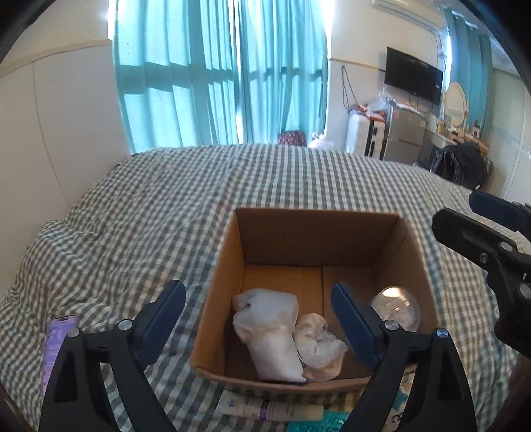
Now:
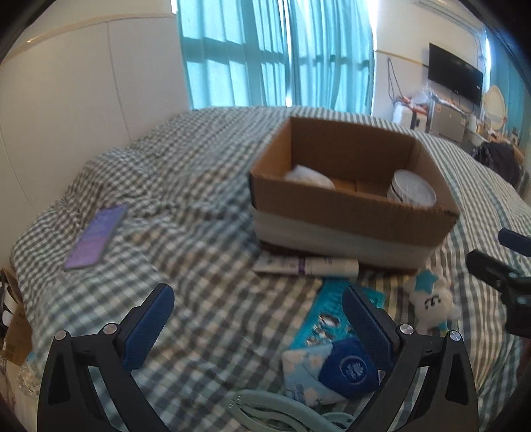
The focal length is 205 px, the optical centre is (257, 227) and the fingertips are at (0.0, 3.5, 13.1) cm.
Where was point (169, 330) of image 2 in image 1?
out of view
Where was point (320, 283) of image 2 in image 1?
[286, 423]
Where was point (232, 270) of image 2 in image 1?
[199, 412]
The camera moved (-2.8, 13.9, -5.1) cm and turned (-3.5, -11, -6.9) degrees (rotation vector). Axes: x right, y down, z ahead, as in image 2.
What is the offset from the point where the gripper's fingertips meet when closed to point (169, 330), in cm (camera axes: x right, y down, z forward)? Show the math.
Match in image 1: out of view, so can't triangulate
Depth by eye ≈ 17.0 cm
Right of the camera ≈ -8.7 cm
Down from the camera ≈ 10.1 cm
Offset = (right, down, depth) - fingertips = (-8.7, 10.1, 17.0) - (0.0, 3.5, 13.1) = (-8.7, 6.6, 3.9) cm
Is that point where the fingertips would close? no
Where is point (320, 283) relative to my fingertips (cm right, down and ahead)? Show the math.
Match in image 1: (286, 423)
Lens distortion: too large to triangulate
Depth by eye ≈ 20.1 cm
Right of the camera ≈ 6.6 cm
Down from the camera ≈ 5.8 cm
Offset = (right, down, depth) - fingertips = (6.6, 5.8, 20.1) - (0.0, 3.5, 13.1) = (6.6, 2.3, 7.0) cm
Is that point where the fingertips would close? no
